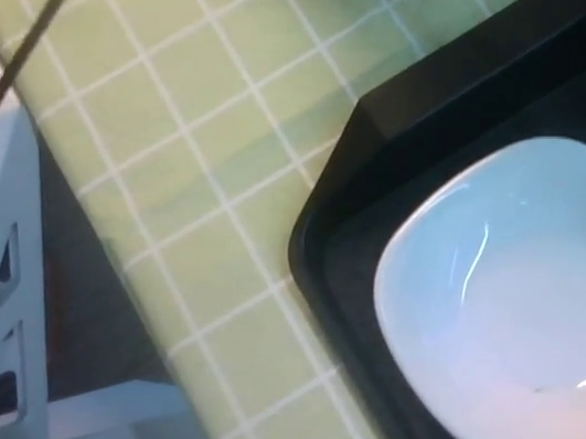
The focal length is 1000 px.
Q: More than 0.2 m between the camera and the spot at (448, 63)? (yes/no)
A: Yes
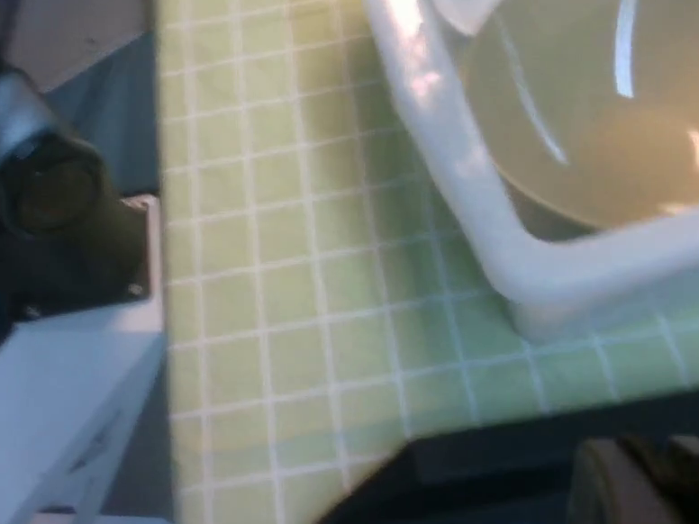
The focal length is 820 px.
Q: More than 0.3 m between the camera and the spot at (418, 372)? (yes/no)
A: Yes
